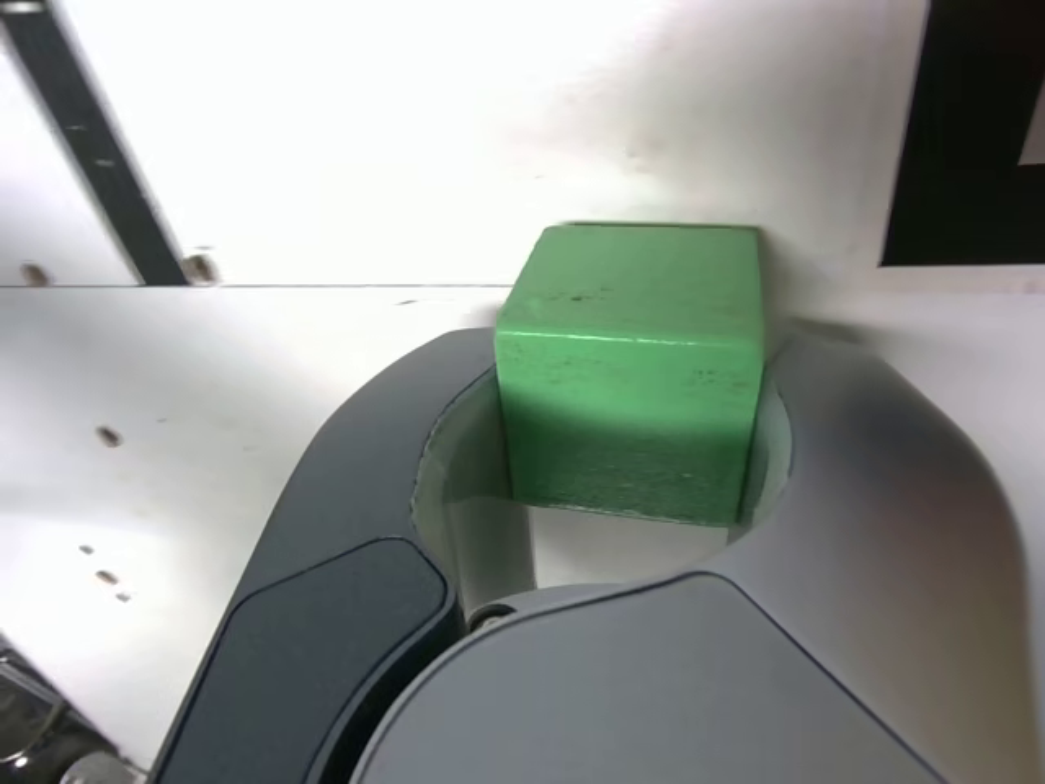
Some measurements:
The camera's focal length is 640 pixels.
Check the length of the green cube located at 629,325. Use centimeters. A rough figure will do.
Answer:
Roughly 6 centimeters
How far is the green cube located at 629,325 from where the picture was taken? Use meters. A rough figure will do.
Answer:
Roughly 0.10 meters
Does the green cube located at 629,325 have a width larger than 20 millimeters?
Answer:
Yep
